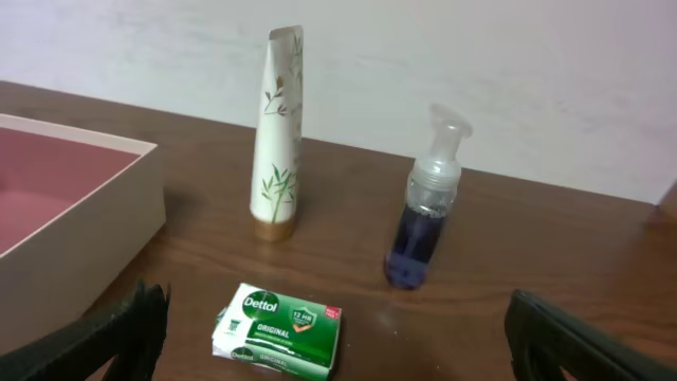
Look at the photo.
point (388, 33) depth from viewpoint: 51.8 centimetres
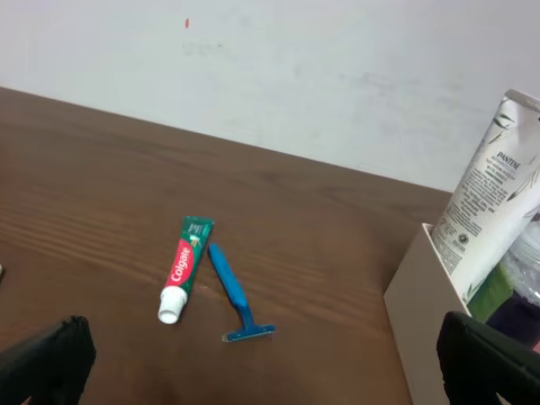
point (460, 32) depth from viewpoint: 50.3 centimetres
